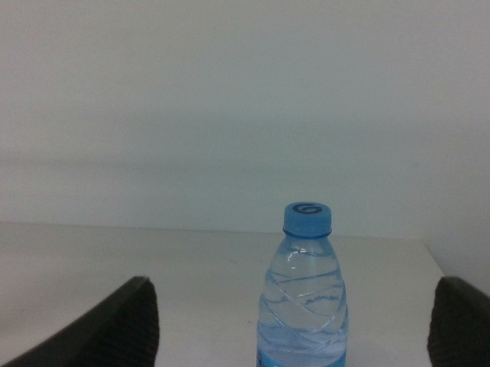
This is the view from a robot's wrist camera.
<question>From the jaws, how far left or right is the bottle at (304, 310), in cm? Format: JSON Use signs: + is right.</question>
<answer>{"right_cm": 1.5}</answer>
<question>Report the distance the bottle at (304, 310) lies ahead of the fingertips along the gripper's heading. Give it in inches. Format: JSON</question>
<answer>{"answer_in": 6.0}</answer>
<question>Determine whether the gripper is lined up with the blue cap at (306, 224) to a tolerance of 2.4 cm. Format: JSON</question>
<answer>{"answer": false}</answer>
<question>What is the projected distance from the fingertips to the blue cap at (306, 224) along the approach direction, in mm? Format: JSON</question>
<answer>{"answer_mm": 172}</answer>
